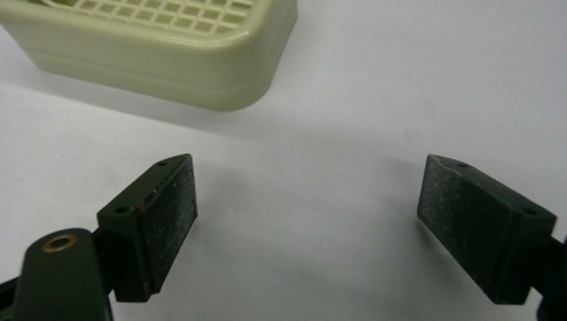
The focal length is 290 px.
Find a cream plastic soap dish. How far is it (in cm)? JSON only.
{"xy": [190, 51], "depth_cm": 10.3}
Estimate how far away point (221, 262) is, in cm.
9.8
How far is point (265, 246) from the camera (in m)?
0.100
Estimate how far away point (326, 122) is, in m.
0.124
